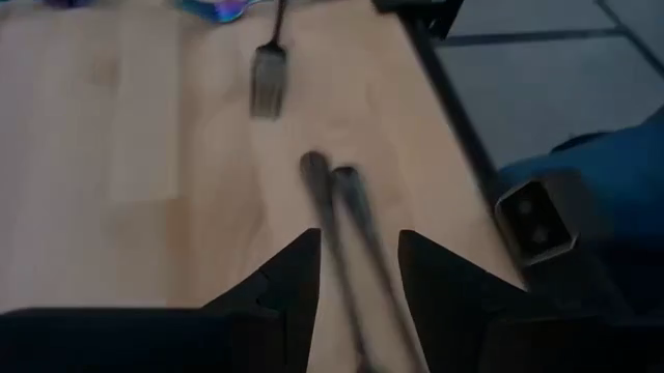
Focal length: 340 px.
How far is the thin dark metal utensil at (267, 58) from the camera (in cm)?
27.8
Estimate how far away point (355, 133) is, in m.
0.248
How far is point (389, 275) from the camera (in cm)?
20.3
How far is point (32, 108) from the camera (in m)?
0.228
